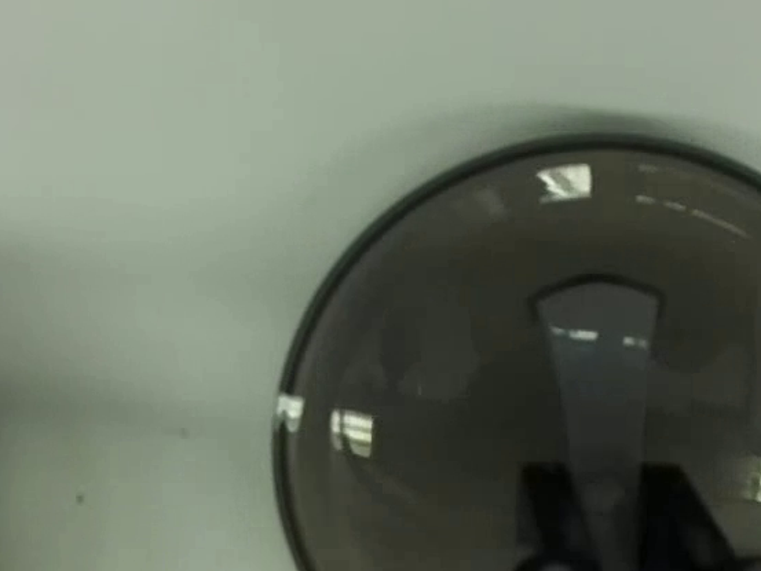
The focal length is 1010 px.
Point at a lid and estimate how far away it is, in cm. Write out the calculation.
Pixel: (603, 314)
Opposite edges: (592, 139), (595, 520)
Span in pixels = sqrt((595 - 592)^2 + (520 - 139)^2) = 381 px
Actual span: about 6.6 cm
Depth = focal length * actual span / span in pixels = 1010 * 6.6 / 381 = 17.5 cm
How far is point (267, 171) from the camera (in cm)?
18.7
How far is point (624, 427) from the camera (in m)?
0.173
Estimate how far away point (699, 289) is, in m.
0.178
